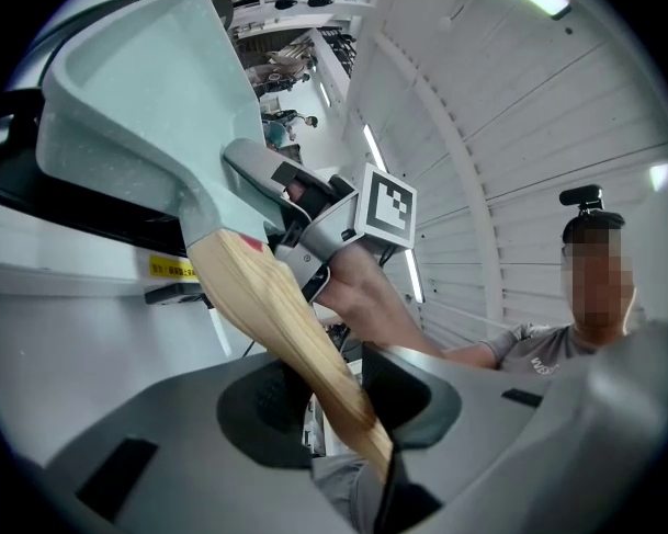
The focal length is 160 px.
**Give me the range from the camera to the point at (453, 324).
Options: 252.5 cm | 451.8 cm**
252.5 cm

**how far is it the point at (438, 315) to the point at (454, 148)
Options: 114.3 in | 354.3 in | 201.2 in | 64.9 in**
114.3 in

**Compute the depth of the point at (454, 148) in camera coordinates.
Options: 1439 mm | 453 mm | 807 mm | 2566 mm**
1439 mm

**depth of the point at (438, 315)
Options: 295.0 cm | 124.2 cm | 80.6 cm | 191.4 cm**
295.0 cm

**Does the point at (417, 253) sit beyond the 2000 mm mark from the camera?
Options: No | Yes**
Yes

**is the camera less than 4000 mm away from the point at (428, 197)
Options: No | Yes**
Yes

